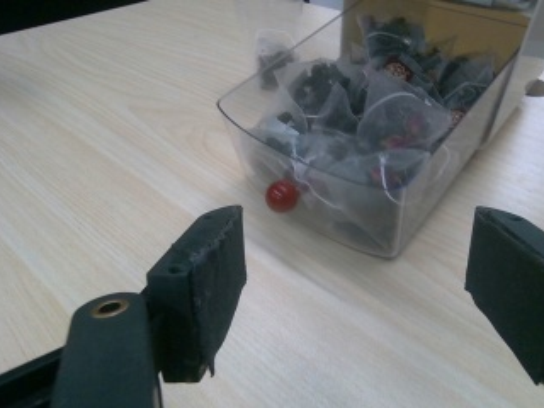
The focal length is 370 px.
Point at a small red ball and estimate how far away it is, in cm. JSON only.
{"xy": [281, 194], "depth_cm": 19.2}
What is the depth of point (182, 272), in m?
0.066
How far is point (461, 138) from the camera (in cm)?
20.2
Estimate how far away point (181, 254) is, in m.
0.073
